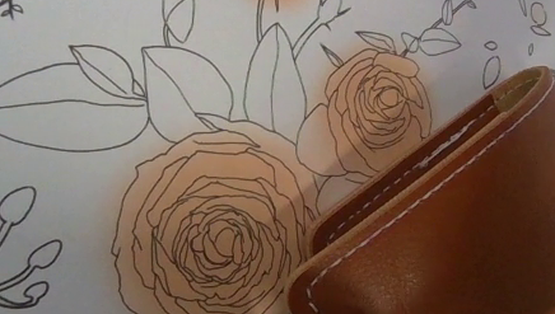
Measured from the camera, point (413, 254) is 9.8 centimeters away.
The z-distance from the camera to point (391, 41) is 11.4 centimeters.
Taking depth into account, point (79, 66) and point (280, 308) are 5.4 centimeters apart.
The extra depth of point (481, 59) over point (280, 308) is 2.4 centimeters.
